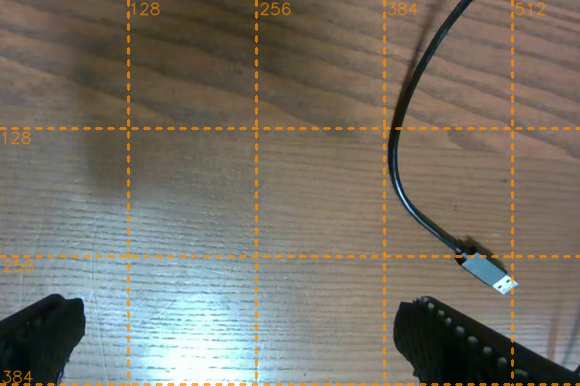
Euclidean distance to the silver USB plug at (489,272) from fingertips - 19.8 cm
